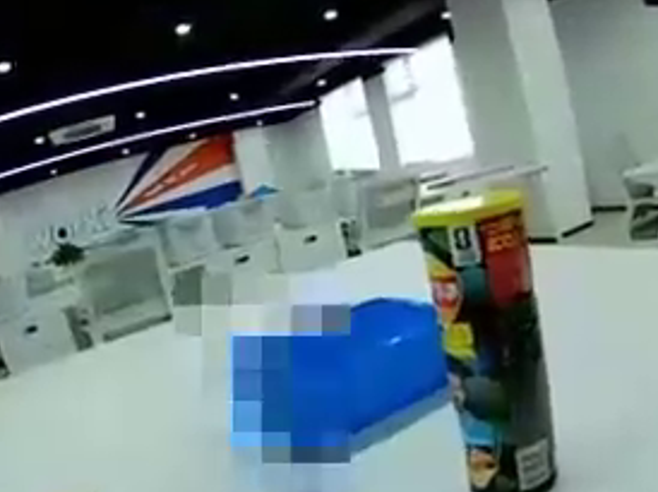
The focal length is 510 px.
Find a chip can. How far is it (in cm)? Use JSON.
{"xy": [471, 236], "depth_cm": 27.9}
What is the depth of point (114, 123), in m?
5.399
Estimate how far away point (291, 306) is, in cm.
104.4
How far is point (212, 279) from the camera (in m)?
2.555
